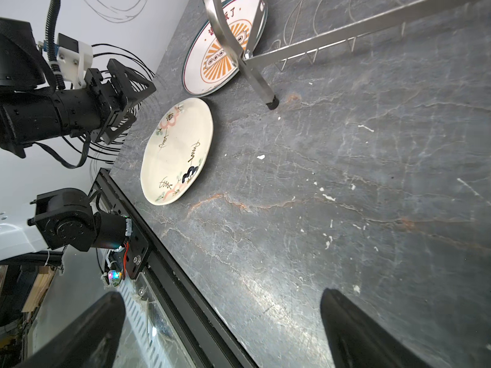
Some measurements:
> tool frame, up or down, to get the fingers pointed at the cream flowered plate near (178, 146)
down
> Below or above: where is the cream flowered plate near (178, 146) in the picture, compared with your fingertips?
Above
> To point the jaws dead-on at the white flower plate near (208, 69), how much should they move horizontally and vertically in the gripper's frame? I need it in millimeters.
20 to the left, then 92 up
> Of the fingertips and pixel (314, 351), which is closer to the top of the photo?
The fingertips
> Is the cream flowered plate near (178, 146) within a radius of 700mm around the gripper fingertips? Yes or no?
Yes
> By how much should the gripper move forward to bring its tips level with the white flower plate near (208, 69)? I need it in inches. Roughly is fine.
16
